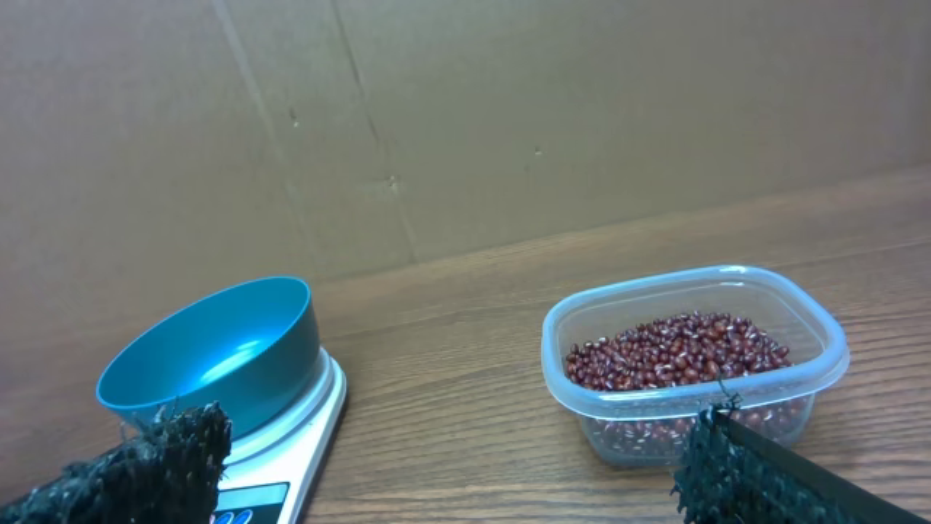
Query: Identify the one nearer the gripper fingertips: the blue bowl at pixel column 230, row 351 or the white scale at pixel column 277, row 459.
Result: white scale
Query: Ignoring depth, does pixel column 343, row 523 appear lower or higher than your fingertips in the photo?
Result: lower
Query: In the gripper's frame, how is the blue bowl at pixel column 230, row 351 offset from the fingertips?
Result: left 22.2 cm, down 19.4 cm, forward 29.7 cm
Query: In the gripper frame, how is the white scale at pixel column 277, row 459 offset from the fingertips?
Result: left 13.7 cm, down 20.6 cm, forward 18.1 cm
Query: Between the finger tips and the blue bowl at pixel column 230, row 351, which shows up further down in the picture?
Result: the finger tips
